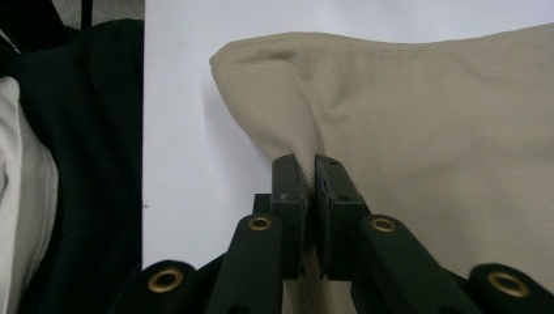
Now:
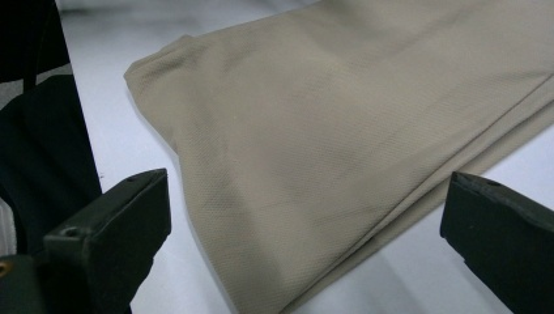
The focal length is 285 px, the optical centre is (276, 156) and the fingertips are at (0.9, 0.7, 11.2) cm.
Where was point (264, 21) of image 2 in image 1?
[405, 48]
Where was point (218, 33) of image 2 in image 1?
[345, 40]
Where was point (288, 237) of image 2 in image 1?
out of view
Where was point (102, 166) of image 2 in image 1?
[149, 193]
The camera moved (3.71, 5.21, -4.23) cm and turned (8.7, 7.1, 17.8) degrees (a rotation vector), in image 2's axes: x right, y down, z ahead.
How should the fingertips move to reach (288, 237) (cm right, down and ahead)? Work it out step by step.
Same point in image 1: out of view, so can't triangulate
Depth by eye ≈ 13.0 cm
Right of the camera = (x − centre x) × depth ÷ focal length = (288 − 276) × 13.0 ÷ 285 = 0.5 cm
Down from the camera = (y − centre y) × depth ÷ focal length = (237 − 156) × 13.0 ÷ 285 = 3.7 cm
From the fingertips = (right, down, depth) − fingertips = (0.5, 3.7, 13.0) − (0.9, 0.7, 11.2) = (-0.4, 3.0, 1.8) cm
Between the fingers? no
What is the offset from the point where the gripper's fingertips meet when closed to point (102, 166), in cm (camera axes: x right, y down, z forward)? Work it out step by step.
Same point in image 1: (149, 193)
Lens distortion: small
Without the rotation = (149, 193) rotated by (-8.7, -7.1, -17.8) degrees = (125, 289)
Shift in y = 289 − 166 = 123 px
Pixels from centre = 289 − 156 = 133 px
Depth = (focal length × move down − pixels from centre × move ahead) ÷ shift = (285 × 5.21 − 133 × (-4.23)) ÷ 123 = (1484.85 − (-562.59)) ÷ 123 = 2047.44 ÷ 123 = 16.6 cm
Right of the camera = (x − centre x) × depth ÷ focal length = (102 − 276) × 16.6 ÷ 285 = -10.1 cm
Down from the camera = (y − centre y) × depth ÷ focal length = (166 − 156) × 16.6 ÷ 285 = 0.6 cm
From the fingertips = (right, down, depth) − fingertips = (-10.1, 0.6, 16.6) − (0.9, 0.7, 11.2) = (-11.0, -0.1, 5.4) cm
Between the fingers? no
